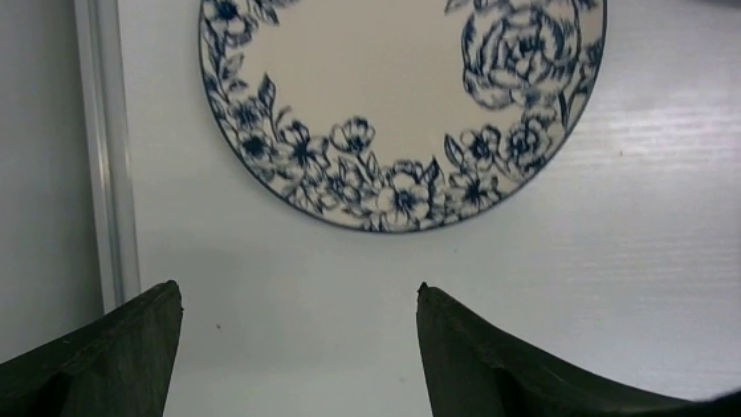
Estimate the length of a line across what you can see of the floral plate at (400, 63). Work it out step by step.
Actual size: about 21.2 cm
Opposite edges: (203, 73), (595, 73)
Size in pixels = 595 - 203 = 392 px
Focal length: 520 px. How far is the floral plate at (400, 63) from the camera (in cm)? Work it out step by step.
Depth = focal length * actual size / size in pixels = 520 * 21.2 / 392 = 28.1 cm
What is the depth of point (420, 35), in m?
0.30
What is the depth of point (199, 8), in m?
0.32
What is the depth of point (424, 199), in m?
0.30
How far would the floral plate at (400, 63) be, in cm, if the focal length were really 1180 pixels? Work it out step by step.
Depth = focal length * actual size / size in pixels = 1180 * 21.2 / 392 = 63.8 cm
